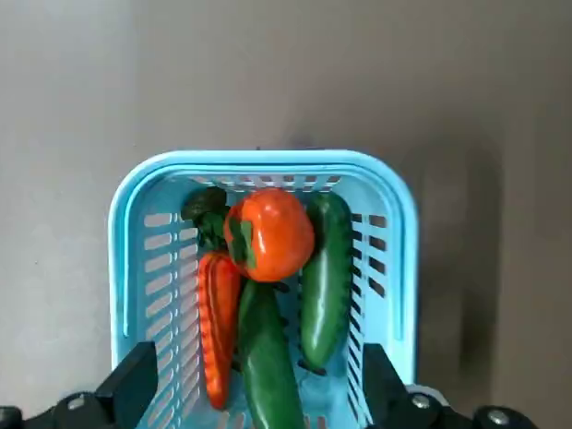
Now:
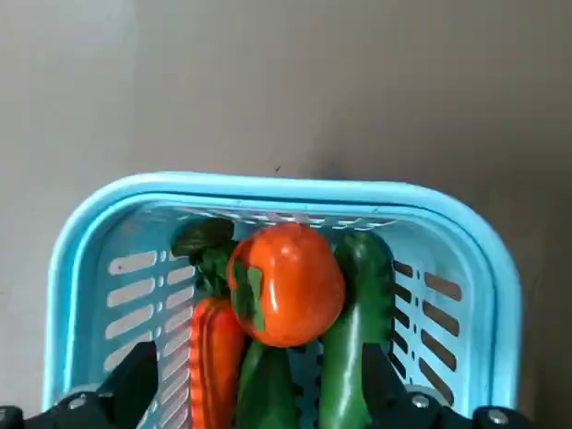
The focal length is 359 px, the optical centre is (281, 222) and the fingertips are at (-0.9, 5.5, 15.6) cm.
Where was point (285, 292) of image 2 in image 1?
[270, 238]
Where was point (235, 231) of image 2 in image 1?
[227, 198]
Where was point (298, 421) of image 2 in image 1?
[286, 345]
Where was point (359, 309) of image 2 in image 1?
[326, 250]
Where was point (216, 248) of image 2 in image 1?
[213, 212]
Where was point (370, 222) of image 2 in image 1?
[327, 181]
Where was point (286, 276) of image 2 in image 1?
[270, 226]
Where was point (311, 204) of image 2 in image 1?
[283, 166]
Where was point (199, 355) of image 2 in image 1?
[206, 295]
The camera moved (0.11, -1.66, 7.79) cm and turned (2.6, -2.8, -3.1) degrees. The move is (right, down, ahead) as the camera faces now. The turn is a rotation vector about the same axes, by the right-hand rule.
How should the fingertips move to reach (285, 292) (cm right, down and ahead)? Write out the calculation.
Same point in image 1: (270, 238)
Lens distortion: small
With the camera's turn undone = (270, 238) rotated by (-2.6, 2.8, 3.1) degrees = (286, 254)
Parallax in y = 254 - 292 = -38 px
Pixels from centre = 254 - 222 = 32 px
Depth = (focal length * move down - pixels from centre * move ahead) / parallax = (359 * (-1.66) - 32 * 7.79) / (-38) = (-595.94 - 249.28) / (-38) = -845.22 / (-38) = 22.2 cm
Right of the camera = (x - centre x) * depth / focal length = (285 - 281) * 22.2 / 359 = 0.2 cm
Down from the camera = (y - centre y) * depth / focal length = (292 - 222) * 22.2 / 359 = 4.3 cm
From the fingertips = (right, down, depth) - fingertips = (0.2, 4.3, 22.2) - (-0.9, 5.5, 15.6) = (1.1, -1.2, 6.6) cm
Between the fingers? no
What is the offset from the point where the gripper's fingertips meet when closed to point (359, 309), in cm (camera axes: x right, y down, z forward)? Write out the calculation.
Same point in image 1: (326, 250)
Lens distortion: small
With the camera's turn undone = (326, 250) rotated by (-2.6, 2.8, 3.1) degrees = (342, 270)
Parallax in y = 270 - 309 = -39 px
Pixels from centre = 270 - 222 = 48 px
Depth = (focal length * move down - pixels from centre * move ahead) / parallax = (359 * (-1.66) - 48 * 7.79) / (-39) = (-595.94 - 373.92) / (-39) = -969.86 / (-39) = 24.9 cm
Right of the camera = (x - centre x) * depth / focal length = (359 - 281) * 24.9 / 359 = 5.4 cm
Down from the camera = (y - centre y) * depth / focal length = (309 - 222) * 24.9 / 359 = 6.0 cm
From the fingertips = (right, down, depth) - fingertips = (5.4, 6.0, 24.9) - (-0.9, 5.5, 15.6) = (6.3, 0.5, 9.3) cm
Between the fingers? no
